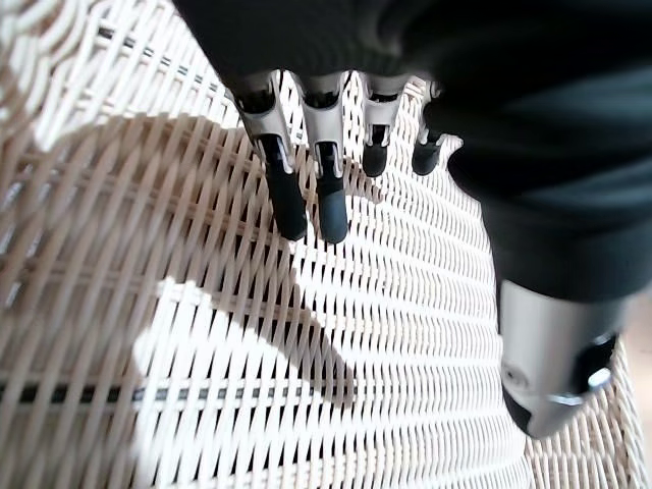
The photo places the point at (379, 115) at a depth of 12.2 centimeters.
The point at (549, 460) appears at a camera distance of 19.4 centimeters.
From where the picture was taken, the point at (360, 284) is about 14.7 centimeters away.
